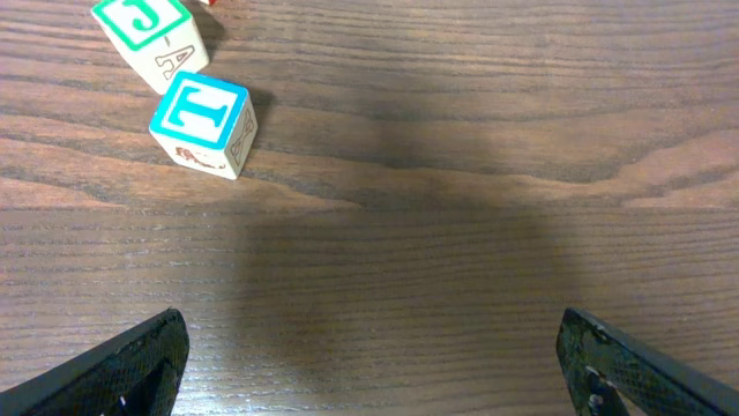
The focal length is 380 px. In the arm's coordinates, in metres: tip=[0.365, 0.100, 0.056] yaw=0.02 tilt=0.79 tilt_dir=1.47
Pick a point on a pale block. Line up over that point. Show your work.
Pale block: at (203, 121)
Where the gripper would land: (346, 343)
Error right in the image: about -0.061 m
Error up in the image: about 0.083 m
Image right, in the arm's axes = (cos(yaw), sin(yaw)) = (cos(0.02), sin(0.02)) = (1.000, 0.020)
Image up, in the arm's axes = (-sin(yaw), cos(yaw)) = (-0.020, 1.000)
Move = error right * image right + error up * image up = -0.061 * (1.000, 0.020) + 0.083 * (-0.020, 1.000) = (-0.063, 0.082) m
Goal = tip + move = (0.365, 0.100) + (-0.063, 0.082) = (0.302, 0.182) m
Distance to move = sqrt((-0.063)^2 + 0.082^2) = 0.103 m
Lined up before moving (within 0.02 m)? 0.103 >= 0.02, so no
